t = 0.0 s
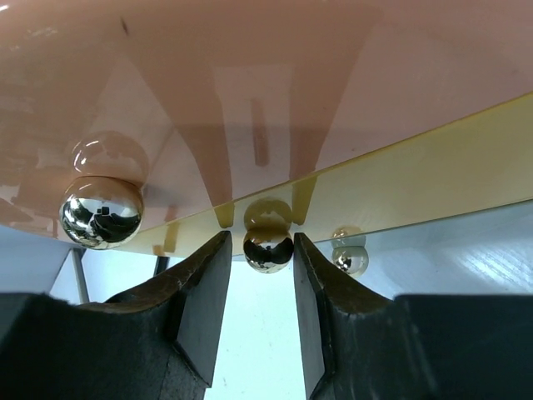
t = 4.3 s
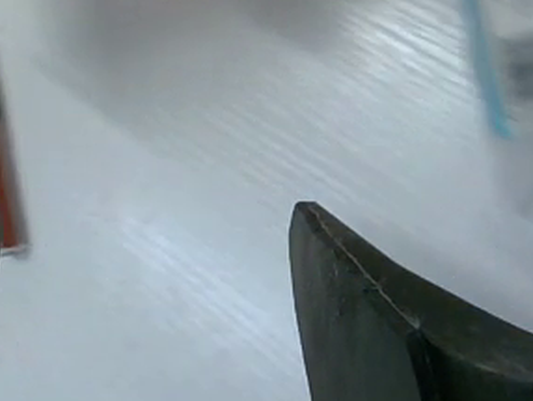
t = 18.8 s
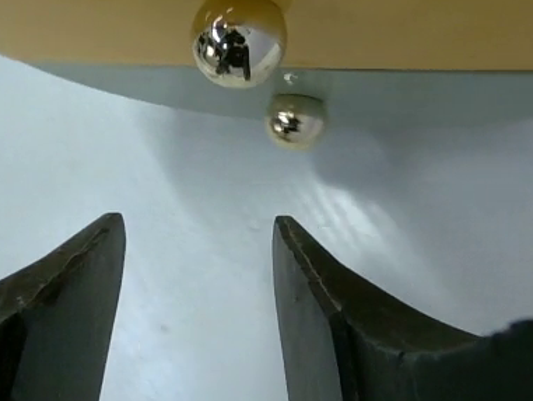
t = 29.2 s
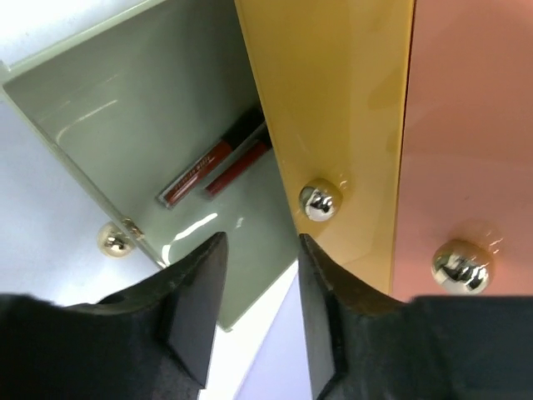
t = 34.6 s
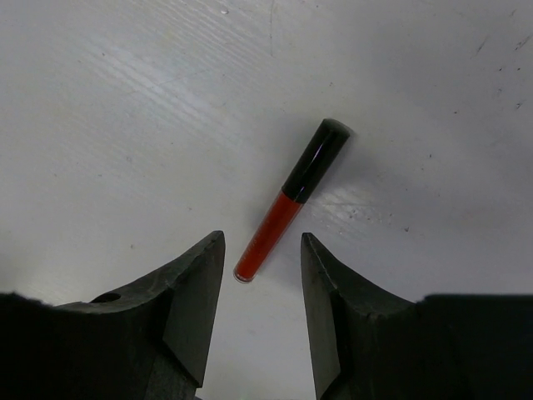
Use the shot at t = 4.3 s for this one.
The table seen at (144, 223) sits 30.7 centimeters from the camera.
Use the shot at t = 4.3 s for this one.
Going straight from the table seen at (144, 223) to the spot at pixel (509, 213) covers 14.1 centimeters.
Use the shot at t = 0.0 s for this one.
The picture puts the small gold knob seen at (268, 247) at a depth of 14.3 centimeters.
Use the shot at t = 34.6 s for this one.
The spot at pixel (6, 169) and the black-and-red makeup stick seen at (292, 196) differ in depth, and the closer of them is the black-and-red makeup stick seen at (292, 196).
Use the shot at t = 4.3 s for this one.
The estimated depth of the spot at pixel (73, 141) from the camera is 31.9 centimeters.
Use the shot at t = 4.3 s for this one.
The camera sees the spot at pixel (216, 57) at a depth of 28.6 centimeters.
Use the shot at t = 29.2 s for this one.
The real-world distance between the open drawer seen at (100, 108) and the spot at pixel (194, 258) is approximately 15.0 centimeters.
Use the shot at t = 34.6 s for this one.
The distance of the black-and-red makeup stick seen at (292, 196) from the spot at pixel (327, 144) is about 3.0 centimeters.
